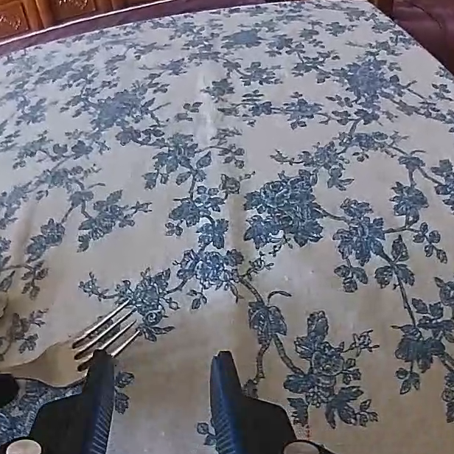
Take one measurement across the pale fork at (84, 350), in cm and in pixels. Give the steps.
Real size ≈ 6.2 cm
Edges: (30, 378), (138, 324)
Size in the image = √((138 - 30)² + (378 - 324)²) = 121 px
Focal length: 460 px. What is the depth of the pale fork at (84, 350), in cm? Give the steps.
Distance from the camera = focal length × real size / size in the image = 460 × 6.2 / 121 = 23.6 cm
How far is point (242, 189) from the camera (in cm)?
28.5
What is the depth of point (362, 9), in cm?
50.6
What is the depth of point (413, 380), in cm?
17.0
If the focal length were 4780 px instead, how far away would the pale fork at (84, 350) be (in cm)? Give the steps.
Distance from the camera = focal length × real size / size in the image = 4780 × 6.2 / 121 = 244.9 cm
